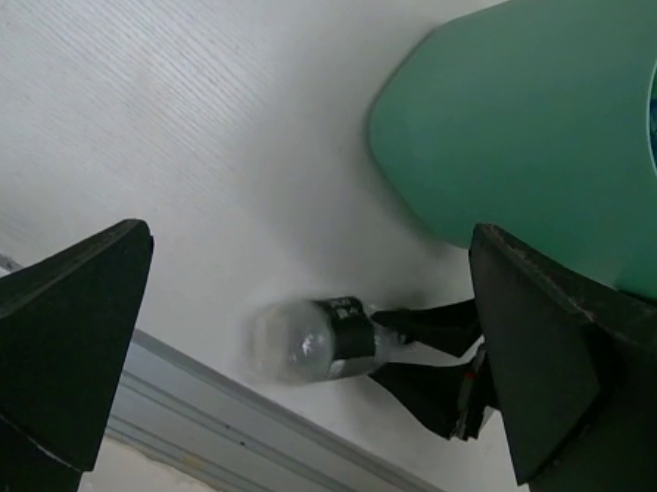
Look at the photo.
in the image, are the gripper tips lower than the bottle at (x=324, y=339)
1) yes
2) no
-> 2
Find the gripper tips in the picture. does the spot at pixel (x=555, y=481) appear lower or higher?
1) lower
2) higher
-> 1
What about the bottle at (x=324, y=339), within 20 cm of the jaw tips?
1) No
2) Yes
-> 1
